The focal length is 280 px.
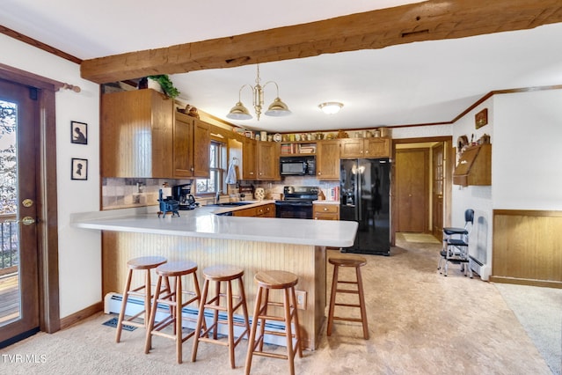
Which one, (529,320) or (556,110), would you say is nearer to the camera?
(529,320)

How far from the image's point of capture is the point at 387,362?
1.96 metres

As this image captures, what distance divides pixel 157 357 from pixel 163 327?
0.73 ft

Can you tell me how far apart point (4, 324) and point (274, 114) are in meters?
2.73

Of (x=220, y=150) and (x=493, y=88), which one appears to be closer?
(x=493, y=88)

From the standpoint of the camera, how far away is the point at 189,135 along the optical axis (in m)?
3.38

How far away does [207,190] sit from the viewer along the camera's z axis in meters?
4.60

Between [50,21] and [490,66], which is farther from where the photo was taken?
[490,66]

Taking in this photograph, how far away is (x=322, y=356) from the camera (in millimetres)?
2009

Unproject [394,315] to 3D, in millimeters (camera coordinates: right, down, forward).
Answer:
(1052, 1188, 2635)

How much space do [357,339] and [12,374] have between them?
2.35 meters

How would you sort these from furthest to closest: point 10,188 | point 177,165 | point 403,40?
point 177,165
point 10,188
point 403,40

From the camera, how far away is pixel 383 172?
4.71 m

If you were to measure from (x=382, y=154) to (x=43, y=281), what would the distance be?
4.92 meters

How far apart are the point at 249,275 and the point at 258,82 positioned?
1.96 m

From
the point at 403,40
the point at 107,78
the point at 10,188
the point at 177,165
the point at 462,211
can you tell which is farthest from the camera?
the point at 462,211

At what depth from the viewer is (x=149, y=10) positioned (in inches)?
70.1

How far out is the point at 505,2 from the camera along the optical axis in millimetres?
1511

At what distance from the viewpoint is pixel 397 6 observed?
1.69m

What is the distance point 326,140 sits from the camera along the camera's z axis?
546 centimetres

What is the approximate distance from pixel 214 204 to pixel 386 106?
2.94 metres

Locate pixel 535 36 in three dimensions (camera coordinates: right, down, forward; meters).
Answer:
(1.91, -1.13, 2.13)

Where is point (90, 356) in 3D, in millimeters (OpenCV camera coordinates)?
(-1345, 1187, 2004)
